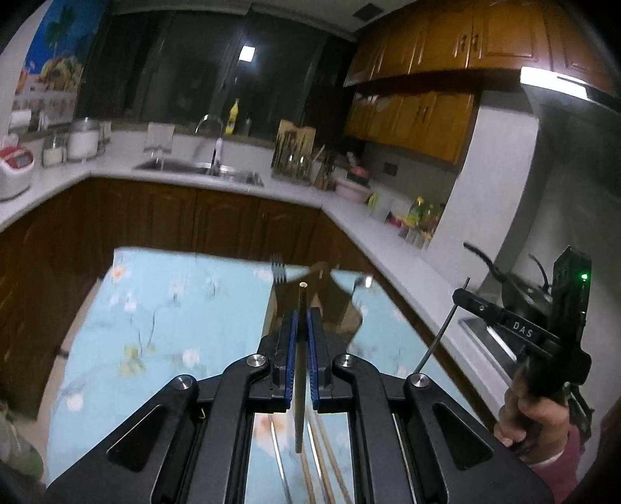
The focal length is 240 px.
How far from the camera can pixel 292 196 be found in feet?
4.437

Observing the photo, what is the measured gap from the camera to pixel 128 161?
1210mm

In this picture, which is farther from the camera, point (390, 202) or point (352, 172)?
point (352, 172)

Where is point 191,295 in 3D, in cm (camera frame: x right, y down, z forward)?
(-23.9, 9.1, 49.0)

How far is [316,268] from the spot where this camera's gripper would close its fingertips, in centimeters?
25.9

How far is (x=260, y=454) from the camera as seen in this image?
24.3cm

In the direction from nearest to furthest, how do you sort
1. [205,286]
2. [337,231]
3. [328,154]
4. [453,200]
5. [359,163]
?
[205,286] → [453,200] → [337,231] → [328,154] → [359,163]

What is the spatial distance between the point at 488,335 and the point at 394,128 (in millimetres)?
1197

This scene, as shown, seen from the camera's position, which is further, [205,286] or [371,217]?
[371,217]

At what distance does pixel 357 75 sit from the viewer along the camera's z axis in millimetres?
1388

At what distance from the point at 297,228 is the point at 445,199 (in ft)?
2.968

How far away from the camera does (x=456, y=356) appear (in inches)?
18.61

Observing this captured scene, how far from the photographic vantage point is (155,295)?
449mm

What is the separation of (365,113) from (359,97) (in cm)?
22.4

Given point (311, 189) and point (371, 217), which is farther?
point (311, 189)

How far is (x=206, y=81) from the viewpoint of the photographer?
1420 mm

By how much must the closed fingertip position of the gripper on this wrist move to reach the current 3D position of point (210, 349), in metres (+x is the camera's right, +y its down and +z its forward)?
(-0.158, 0.135, 0.255)

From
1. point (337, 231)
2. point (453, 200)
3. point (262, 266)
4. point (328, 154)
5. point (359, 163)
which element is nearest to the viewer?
point (262, 266)

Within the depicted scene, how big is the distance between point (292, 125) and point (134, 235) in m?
1.287

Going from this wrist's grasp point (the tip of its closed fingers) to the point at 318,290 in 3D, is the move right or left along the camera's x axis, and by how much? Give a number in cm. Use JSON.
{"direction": "right", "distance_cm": 3.3}

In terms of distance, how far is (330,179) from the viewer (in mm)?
1801

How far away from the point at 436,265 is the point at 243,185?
1078mm

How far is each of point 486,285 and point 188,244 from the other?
1.521 meters

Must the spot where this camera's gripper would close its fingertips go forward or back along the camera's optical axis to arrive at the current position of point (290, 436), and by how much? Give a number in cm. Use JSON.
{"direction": "forward", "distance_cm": 14.9}

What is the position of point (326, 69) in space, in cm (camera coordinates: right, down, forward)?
(22.9, -156.8, 158.0)

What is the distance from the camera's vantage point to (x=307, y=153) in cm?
160.1

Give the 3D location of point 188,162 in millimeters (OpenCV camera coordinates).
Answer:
(-804, -667, 1513)
